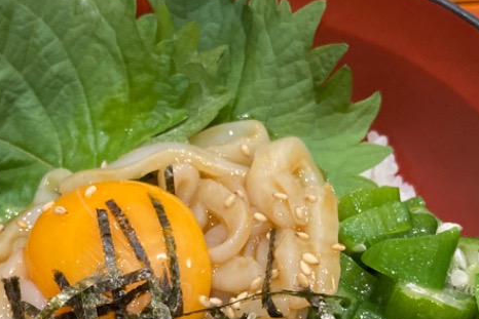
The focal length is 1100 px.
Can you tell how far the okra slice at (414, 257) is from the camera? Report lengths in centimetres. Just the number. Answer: 20.3
